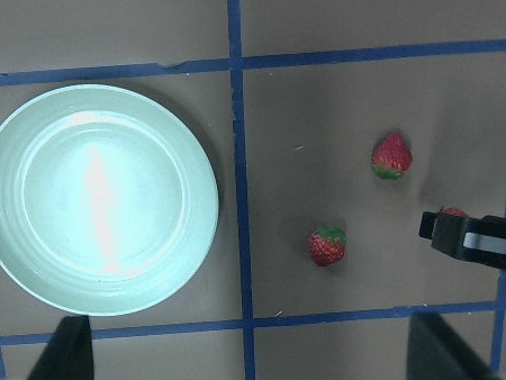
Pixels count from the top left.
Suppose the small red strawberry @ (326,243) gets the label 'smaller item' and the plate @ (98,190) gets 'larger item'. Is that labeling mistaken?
no
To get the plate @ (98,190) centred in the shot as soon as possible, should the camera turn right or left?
left
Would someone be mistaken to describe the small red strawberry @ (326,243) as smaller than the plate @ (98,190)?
no
